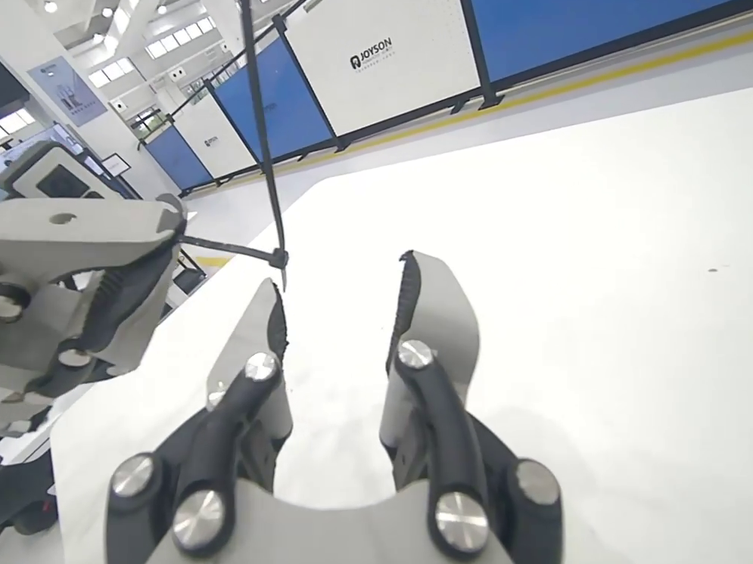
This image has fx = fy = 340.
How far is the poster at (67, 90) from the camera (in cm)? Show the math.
Physical size ~ 40.5 cm
Edges: (55, 102), (82, 76)
Apparent size = sqrt((82 - 55)**2 + (102 - 76)**2) = 37 px
Distance from the camera = focal length * physical size / apparent size = 340 * 40.5 / 37 = 372.2 cm
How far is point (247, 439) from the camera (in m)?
0.07
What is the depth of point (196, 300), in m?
0.52
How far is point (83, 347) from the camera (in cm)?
10.0
